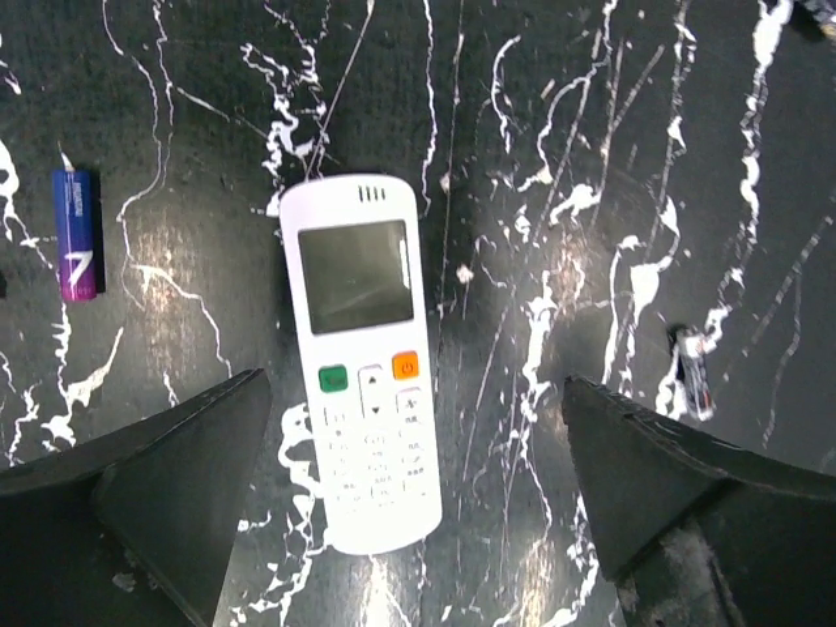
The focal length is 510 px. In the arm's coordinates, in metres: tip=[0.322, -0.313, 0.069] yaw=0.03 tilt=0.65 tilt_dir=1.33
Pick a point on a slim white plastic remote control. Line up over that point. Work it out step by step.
Slim white plastic remote control: pixel (349, 227)
Where the gripper would land: (396, 350)
Gap right in the picture ≈ -0.015 m
Gap up in the picture ≈ 0.043 m
Picture right, in the arm's axes = (cos(yaw), sin(yaw)) = (cos(0.03), sin(0.03)) = (1.000, 0.030)
Picture up, in the arm's axes = (-sin(yaw), cos(yaw)) = (-0.030, 1.000)
Move = gap right · picture right + gap up · picture up = -0.015 · (1.000, 0.030) + 0.043 · (-0.030, 1.000) = (-0.016, 0.043) m
New position = tip + move = (0.322, -0.313) + (-0.016, 0.043) = (0.306, -0.270) m
Length of the move = √((-0.016)² + 0.043²) = 0.046 m
Already lined up (within 0.02 m)? 0.046 ≥ 0.02, so no
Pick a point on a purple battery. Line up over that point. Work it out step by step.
Purple battery: pixel (71, 186)
Where the gripper would land: (396, 350)
Gap right in the picture ≈ -0.103 m
Gap up in the picture ≈ 0.056 m
Picture right, in the arm's axes = (cos(yaw), sin(yaw)) = (cos(0.03), sin(0.03)) = (1.000, 0.030)
Picture up, in the arm's axes = (-sin(yaw), cos(yaw)) = (-0.030, 1.000)
Move = gap right · picture right + gap up · picture up = -0.103 · (1.000, 0.030) + 0.056 · (-0.030, 1.000) = (-0.105, 0.053) m
New position = tip + move = (0.322, -0.313) + (-0.105, 0.053) = (0.217, -0.260) m
Length of the move = √((-0.105)² + 0.053²) = 0.118 m
Already lined up (within 0.02 m)? 0.118 ≥ 0.02, so no
